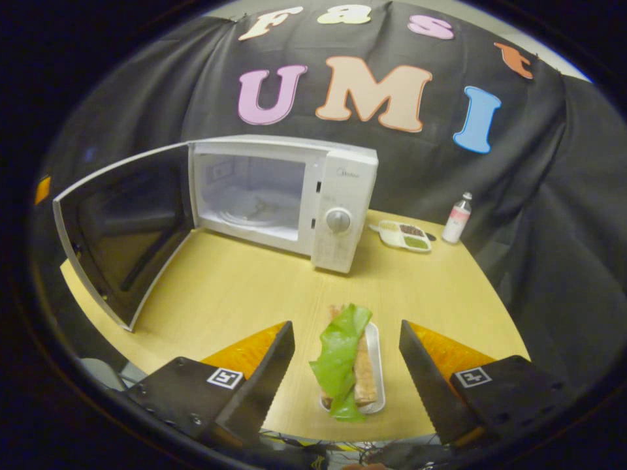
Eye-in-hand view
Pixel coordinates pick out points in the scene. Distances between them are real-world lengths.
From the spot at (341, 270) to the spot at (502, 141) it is 79.0 centimeters.
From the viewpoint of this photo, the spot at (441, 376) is 6.0 centimeters away.
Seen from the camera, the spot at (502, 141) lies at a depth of 44.4 centimeters.
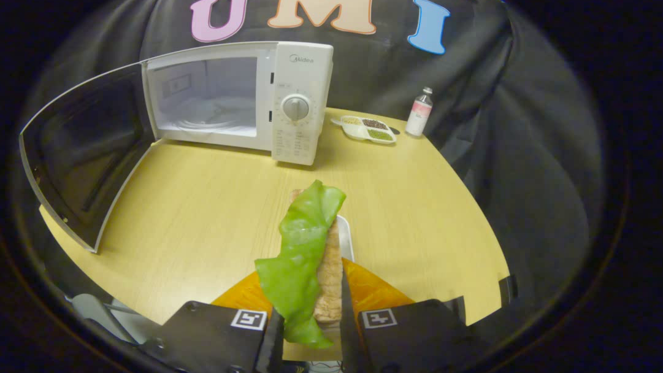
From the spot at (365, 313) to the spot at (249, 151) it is 40.5 centimeters.
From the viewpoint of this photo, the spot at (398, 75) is 56.9 centimeters away.
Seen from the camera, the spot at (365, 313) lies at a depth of 6.8 centimeters.
